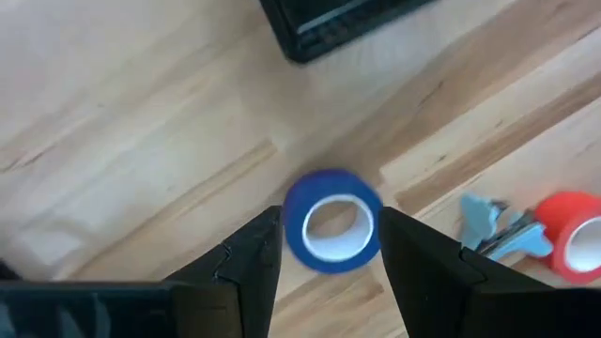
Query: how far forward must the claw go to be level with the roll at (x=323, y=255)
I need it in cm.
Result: 5.7 centimeters.
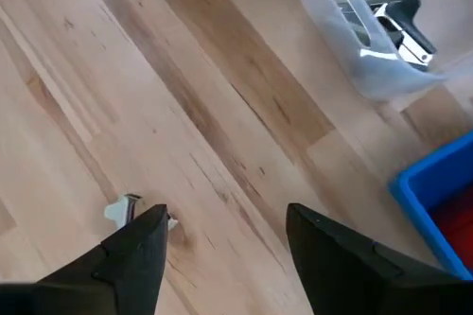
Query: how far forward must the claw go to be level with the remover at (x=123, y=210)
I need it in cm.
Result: 11.2 centimeters.
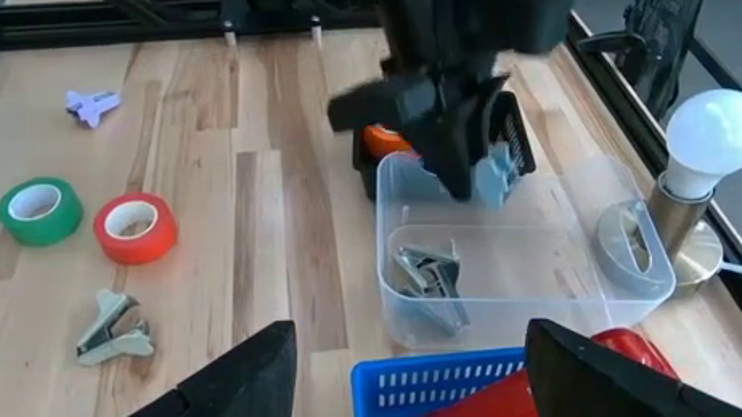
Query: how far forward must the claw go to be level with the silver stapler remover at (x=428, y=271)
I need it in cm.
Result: 28.4 centimeters.
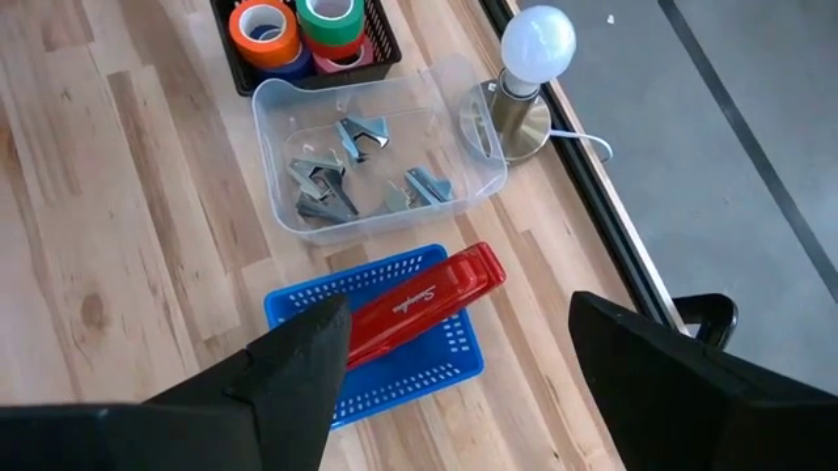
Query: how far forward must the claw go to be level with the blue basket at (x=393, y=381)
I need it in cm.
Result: 21.0 centimeters.
